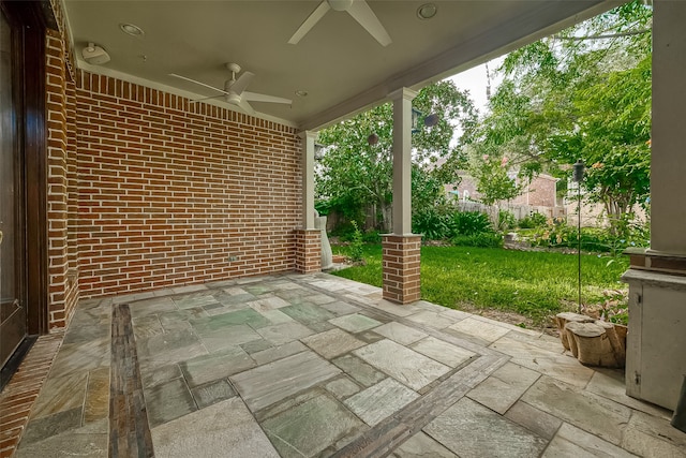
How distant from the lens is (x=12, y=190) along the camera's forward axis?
199 cm

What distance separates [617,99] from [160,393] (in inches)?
196

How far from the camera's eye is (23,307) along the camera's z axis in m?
2.11

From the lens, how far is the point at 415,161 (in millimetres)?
8320

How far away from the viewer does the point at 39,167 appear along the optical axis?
221 centimetres

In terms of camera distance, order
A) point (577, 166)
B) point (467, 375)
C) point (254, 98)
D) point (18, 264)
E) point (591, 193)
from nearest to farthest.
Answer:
1. point (467, 375)
2. point (18, 264)
3. point (577, 166)
4. point (254, 98)
5. point (591, 193)

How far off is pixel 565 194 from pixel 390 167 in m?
4.13

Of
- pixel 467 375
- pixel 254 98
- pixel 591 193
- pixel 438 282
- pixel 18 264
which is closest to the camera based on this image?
pixel 467 375

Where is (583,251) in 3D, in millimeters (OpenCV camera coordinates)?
(5558, 520, 6359)

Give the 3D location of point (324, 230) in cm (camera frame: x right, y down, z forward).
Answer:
(-37, 2, 545)

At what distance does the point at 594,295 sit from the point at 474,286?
50.5 inches

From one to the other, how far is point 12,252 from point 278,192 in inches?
124

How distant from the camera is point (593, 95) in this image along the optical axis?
10.6 ft

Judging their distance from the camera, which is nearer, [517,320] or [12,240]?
[12,240]

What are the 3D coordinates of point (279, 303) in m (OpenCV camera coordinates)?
(-0.73, 0.85, 3.17)

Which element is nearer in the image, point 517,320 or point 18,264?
point 18,264

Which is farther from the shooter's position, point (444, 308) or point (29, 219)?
point (444, 308)

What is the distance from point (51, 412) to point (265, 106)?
390cm

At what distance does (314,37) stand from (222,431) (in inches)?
119

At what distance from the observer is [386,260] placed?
3.30m

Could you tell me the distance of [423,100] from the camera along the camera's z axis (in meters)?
7.66

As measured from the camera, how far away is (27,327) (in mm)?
2170

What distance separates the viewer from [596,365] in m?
1.84
